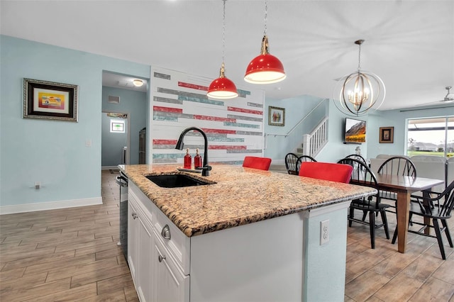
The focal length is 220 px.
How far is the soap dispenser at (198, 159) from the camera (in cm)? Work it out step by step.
Endpoints: (197, 148), (197, 168)
Physical size ≈ 18.7 cm
Apparent size = 168 - 148 = 20 px
Depth = focal length * physical size / apparent size = 220 * 18.7 / 20 = 205.7 cm
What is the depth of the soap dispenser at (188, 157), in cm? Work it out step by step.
Endpoints: (187, 148), (187, 169)
Physical size ≈ 19.2 cm
Apparent size = 169 - 148 = 21 px
Depth = focal length * physical size / apparent size = 220 * 19.2 / 21 = 201.1 cm
